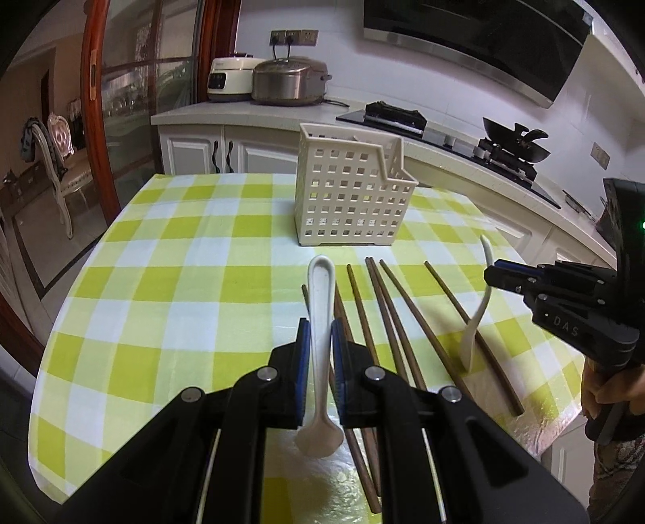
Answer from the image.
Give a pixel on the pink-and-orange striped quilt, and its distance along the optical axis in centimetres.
I can't spot any pink-and-orange striped quilt.
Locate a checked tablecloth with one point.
(161, 282)
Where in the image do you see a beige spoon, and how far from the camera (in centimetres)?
(320, 294), 13.5cm
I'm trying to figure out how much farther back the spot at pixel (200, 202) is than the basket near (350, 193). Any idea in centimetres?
10.2cm
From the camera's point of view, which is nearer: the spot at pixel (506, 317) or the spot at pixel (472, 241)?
The spot at pixel (506, 317)
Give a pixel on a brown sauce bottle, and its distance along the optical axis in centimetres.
This photo doesn't show any brown sauce bottle.
